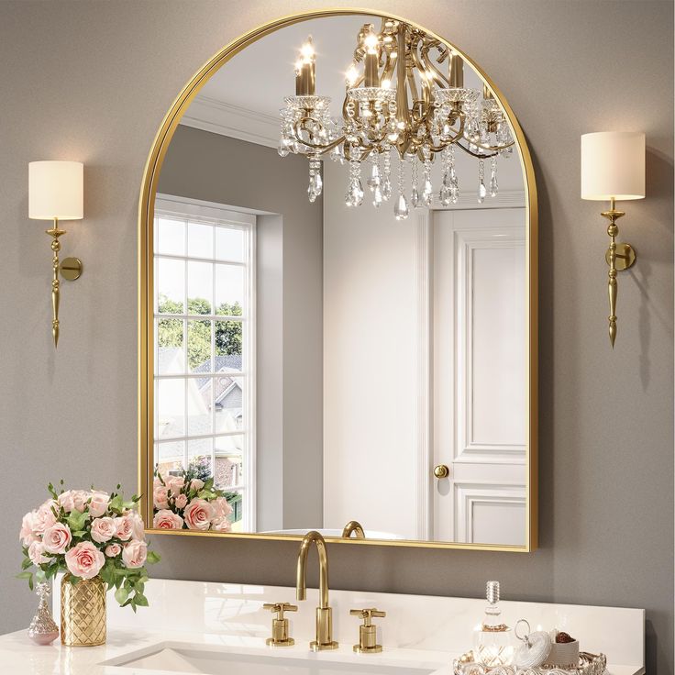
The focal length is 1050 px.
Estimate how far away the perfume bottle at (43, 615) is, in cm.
243.8
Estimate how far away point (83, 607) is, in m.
2.41
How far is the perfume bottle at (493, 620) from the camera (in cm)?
216.6
